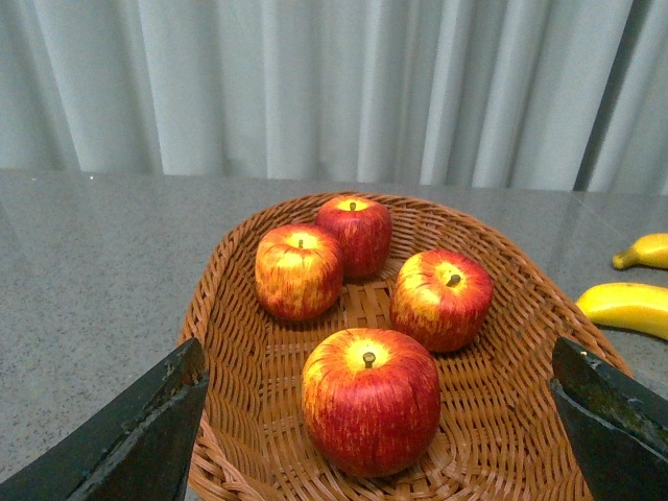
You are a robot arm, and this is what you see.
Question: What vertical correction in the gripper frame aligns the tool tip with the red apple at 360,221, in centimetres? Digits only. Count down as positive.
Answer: 7.6

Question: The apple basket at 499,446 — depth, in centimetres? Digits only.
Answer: 23.6

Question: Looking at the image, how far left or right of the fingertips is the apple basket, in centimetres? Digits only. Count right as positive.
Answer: 8.6

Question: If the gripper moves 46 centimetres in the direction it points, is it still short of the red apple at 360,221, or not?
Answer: nope

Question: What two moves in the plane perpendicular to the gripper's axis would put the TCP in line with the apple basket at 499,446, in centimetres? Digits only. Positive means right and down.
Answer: 8.6, 14.3

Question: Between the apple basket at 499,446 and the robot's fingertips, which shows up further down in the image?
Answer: the apple basket at 499,446

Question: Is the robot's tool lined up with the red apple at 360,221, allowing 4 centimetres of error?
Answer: nope

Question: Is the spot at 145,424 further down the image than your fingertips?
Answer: yep

